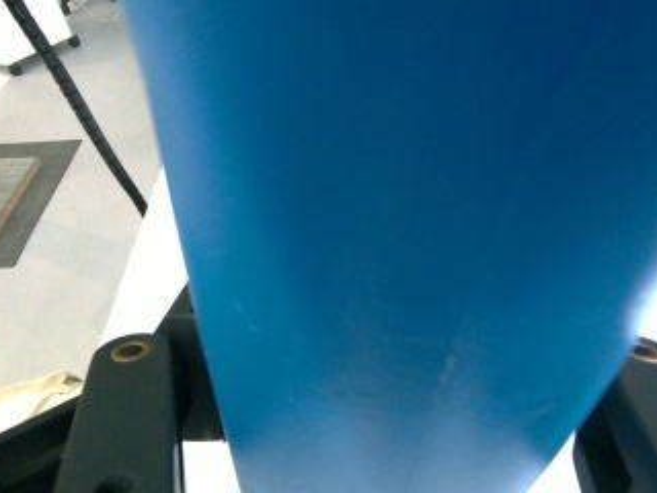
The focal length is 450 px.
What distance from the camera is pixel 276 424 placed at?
0.067 meters

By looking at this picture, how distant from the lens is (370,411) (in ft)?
0.201

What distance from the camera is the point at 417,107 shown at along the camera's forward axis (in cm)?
3.5

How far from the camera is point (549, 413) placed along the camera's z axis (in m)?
0.065

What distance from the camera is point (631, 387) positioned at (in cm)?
6.7

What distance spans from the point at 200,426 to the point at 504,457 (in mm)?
52

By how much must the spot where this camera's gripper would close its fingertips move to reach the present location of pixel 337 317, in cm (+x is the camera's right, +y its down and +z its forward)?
(-0.4, 0.2, -6.3)

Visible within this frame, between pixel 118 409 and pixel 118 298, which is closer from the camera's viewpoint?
pixel 118 409

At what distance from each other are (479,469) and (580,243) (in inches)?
1.85

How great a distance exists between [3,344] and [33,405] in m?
0.452

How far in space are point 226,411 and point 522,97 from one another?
6.2 centimetres

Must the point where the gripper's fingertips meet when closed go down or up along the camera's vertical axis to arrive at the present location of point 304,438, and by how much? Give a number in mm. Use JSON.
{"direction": "down", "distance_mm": 23}

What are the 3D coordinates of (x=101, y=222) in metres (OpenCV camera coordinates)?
(-0.437, -0.046, 0.842)

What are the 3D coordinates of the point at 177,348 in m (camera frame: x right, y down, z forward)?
(-0.027, 0.018, 0.079)

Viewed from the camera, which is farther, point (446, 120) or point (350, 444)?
point (350, 444)

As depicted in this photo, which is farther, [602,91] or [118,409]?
[118,409]

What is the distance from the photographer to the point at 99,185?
0.910 m

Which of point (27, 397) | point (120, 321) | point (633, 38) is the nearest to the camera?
point (633, 38)

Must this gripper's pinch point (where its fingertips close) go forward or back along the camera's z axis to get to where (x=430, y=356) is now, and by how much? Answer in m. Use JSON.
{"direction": "back", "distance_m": 0.059}

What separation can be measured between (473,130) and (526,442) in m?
0.055

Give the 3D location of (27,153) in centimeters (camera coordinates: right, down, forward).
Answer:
(-66.5, -20.7, 95.8)

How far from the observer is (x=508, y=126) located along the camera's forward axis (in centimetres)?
3.6

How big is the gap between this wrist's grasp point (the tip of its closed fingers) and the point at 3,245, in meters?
0.906

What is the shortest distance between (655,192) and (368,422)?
1.73 inches

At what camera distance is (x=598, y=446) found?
70 mm

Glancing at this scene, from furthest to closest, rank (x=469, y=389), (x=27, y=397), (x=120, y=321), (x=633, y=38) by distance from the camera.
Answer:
(x=27, y=397), (x=120, y=321), (x=469, y=389), (x=633, y=38)

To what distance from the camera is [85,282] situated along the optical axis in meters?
0.754
